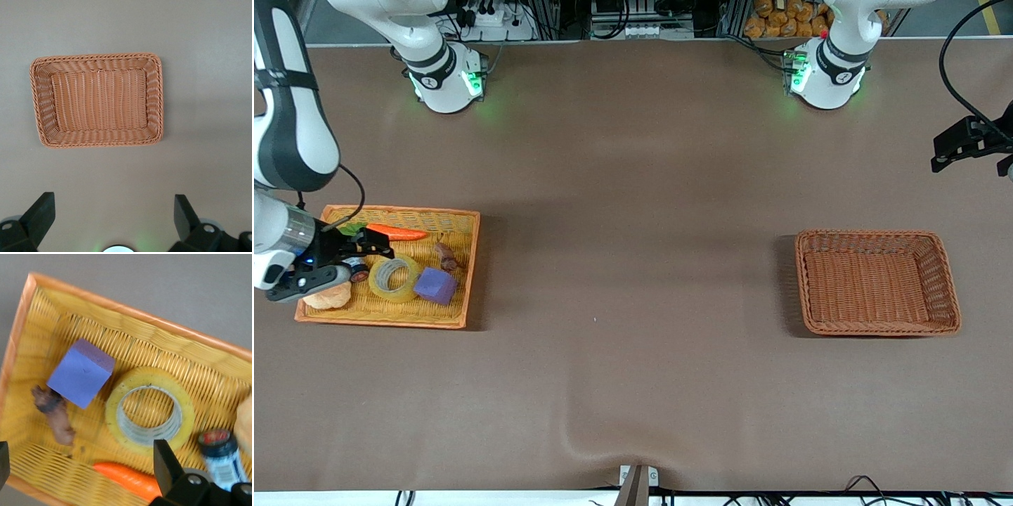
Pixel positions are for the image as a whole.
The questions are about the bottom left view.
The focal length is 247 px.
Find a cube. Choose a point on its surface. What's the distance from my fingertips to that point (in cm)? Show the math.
Where the fingertips would meet: at (81, 443), depth ≈ 16.4 cm
Cube: at (81, 373), depth ≈ 29.9 cm
Ahead = object depth − fingertip depth = 29.9 − 16.4 = 13.5 cm
Right of the fingertips ≈ -1.0 cm
Down from the fingertips ≈ -3.7 cm
Total distance = √(ahead² + right² + down²) = √(13.5² + (-1.0)² + (-3.7)²) = 14.0 cm
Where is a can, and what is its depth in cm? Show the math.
Position in the image: (221, 455)
Opposite edges: (205, 465), (239, 454)
Apparent size = √((239 − 205)² + (465 − 454)²) = 36 px
Physical size ≈ 4.4 cm
Depth = focal length × physical size / apparent size = 247 × 4.4 / 36 = 30.2 cm
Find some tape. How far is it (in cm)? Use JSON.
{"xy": [151, 407], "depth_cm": 36.0}
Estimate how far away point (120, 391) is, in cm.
31.0
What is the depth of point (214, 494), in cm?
9.9
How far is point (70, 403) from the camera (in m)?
0.372
